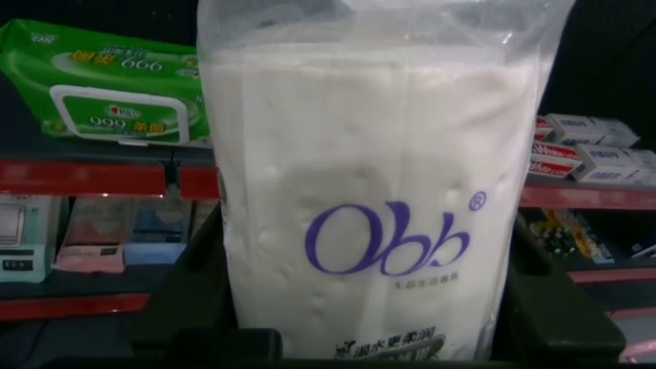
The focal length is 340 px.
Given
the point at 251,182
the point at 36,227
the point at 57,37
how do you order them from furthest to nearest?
the point at 36,227
the point at 57,37
the point at 251,182

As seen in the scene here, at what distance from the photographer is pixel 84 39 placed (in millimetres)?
319

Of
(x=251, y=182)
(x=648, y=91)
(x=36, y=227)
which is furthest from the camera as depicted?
(x=648, y=91)

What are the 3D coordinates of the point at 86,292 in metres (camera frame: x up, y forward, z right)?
(-0.202, 0.644, -0.444)

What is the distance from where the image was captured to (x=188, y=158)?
1.261ft

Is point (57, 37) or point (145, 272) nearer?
point (57, 37)

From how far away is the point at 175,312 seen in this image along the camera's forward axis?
0.072 metres

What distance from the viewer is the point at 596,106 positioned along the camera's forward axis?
2.818 feet

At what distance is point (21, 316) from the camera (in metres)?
0.625

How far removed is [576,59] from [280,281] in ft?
3.050

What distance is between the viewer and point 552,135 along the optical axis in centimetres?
58.6

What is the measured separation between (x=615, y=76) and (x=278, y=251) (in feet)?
3.439

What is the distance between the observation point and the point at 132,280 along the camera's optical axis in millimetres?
674

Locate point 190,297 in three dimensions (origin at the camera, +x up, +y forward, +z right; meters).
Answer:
(-0.025, 0.075, -0.029)

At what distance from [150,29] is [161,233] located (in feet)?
1.280

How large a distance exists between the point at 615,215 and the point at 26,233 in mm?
1586

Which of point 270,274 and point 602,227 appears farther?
point 602,227

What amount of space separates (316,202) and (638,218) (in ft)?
4.491

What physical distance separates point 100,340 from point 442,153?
3.664 feet

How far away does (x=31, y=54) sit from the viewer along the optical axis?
290 millimetres

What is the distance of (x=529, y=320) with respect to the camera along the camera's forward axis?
7.1cm

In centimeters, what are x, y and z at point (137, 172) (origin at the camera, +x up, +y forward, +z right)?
(1.4, 36.8, -19.9)

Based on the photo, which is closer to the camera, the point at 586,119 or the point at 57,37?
the point at 57,37
